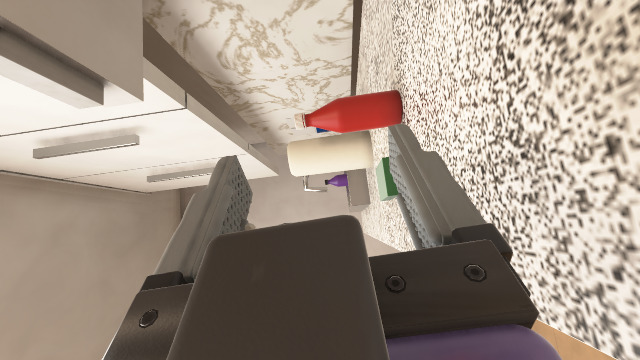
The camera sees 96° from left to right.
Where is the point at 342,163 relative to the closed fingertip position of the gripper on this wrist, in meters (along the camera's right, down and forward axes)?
(0.077, -0.045, 0.792)

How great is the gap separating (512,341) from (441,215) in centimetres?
4.5

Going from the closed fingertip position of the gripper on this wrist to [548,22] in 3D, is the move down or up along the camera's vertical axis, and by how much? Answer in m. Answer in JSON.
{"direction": "up", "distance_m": 0.070}

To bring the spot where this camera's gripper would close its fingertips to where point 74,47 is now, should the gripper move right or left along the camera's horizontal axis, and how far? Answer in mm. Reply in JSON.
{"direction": "left", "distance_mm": 391}

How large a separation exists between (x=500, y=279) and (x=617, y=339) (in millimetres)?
127

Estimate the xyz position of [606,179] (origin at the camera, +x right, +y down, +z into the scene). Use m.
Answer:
(0.125, 0.000, 0.125)

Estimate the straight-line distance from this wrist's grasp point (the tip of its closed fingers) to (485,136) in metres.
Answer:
0.15

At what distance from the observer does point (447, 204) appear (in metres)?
0.10

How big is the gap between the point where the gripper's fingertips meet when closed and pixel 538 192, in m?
0.13

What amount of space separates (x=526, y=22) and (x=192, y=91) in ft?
6.50

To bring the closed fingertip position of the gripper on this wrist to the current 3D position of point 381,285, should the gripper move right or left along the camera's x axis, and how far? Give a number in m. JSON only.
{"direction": "right", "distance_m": 0.017}

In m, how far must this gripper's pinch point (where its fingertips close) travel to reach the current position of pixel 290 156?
0.80

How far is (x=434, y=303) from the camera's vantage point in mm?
61

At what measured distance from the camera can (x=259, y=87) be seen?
116.9 centimetres

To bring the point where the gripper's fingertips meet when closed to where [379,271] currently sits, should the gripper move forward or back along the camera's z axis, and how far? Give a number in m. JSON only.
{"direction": "back", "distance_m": 0.089}

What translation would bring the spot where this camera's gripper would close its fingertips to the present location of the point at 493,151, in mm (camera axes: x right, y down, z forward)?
(131, -11, 54)

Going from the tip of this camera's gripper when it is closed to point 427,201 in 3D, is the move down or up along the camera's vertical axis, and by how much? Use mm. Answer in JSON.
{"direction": "down", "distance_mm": 17}

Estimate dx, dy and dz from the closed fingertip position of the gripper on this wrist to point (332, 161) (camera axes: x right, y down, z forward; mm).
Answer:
(44, -51, 787)

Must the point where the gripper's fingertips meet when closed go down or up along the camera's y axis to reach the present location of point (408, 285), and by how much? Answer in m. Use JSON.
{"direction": "down", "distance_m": 0.034}

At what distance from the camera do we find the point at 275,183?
295.8cm
